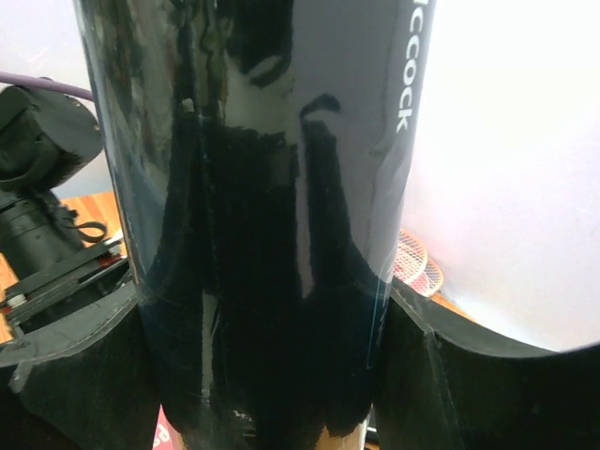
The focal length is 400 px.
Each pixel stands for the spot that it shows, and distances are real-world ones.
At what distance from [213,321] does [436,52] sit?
736mm

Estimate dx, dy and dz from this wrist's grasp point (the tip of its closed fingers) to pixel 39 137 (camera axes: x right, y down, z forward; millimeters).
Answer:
(-161, -77, 112)

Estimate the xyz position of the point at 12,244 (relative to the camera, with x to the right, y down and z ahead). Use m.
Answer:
(-0.217, 0.015, 0.285)

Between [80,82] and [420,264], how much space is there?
0.70 metres

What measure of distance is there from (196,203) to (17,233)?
29.5 centimetres

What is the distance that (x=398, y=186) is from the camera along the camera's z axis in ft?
0.25

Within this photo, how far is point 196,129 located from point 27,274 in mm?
302

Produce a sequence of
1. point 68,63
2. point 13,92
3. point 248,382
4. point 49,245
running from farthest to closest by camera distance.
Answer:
point 68,63 > point 49,245 > point 13,92 > point 248,382

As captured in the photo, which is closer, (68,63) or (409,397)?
(409,397)

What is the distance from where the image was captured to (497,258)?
689 mm

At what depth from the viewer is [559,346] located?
2.114 ft

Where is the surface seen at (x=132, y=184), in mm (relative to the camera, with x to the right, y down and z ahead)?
(-30, -7, 69)

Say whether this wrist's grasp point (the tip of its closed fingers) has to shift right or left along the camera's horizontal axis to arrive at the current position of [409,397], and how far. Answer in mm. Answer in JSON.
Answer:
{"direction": "right", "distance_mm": 43}

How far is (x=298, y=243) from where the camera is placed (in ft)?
0.23

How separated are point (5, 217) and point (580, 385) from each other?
1.140ft

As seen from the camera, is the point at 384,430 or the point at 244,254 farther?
the point at 384,430

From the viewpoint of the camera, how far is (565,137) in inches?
23.17

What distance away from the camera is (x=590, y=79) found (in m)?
0.56

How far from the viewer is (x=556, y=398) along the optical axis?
0.05 meters

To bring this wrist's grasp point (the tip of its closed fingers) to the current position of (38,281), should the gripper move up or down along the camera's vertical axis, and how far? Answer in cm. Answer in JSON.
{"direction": "down", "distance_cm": 2.4}

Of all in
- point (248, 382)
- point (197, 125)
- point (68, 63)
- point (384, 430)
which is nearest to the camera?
point (197, 125)

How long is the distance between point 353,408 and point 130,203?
72 mm

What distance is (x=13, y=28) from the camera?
0.60 m

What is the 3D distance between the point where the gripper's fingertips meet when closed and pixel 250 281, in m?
0.08

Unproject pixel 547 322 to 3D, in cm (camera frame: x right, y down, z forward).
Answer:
(38.1, 15.0, 65.0)

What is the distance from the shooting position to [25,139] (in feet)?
0.86
